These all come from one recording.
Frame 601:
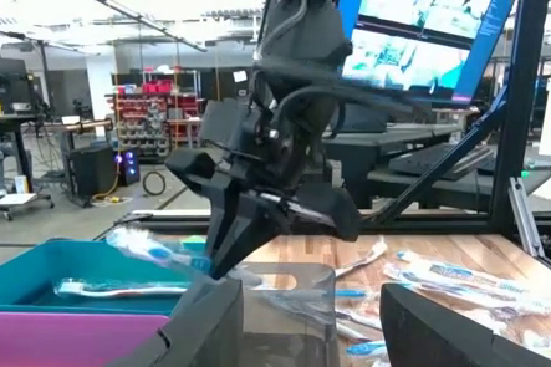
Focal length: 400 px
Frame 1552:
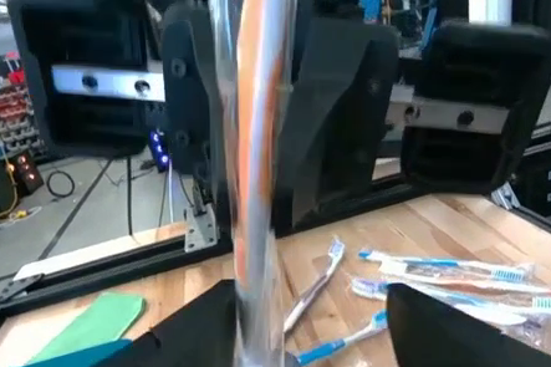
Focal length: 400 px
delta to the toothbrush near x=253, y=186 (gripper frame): left 0.6in, then up 1.4in, then back 0.7in
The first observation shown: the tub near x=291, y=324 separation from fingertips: 11.3in
